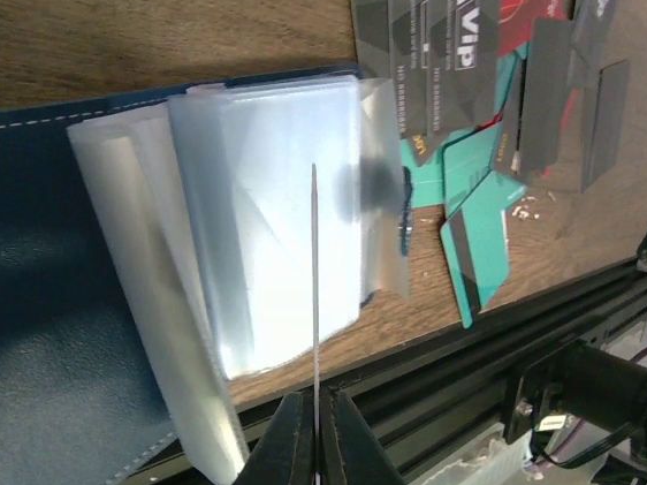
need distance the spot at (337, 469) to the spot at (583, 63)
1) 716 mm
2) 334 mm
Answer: 2)
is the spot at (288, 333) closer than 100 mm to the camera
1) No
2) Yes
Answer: 1)
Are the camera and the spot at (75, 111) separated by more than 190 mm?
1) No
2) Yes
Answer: 1)
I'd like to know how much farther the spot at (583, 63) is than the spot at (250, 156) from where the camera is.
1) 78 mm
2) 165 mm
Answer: 2)
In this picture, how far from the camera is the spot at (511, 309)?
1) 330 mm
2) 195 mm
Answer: 1)
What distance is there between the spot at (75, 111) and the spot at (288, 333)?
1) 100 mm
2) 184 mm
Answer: 1)
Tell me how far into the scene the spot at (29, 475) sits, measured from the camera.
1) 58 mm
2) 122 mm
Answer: 2)
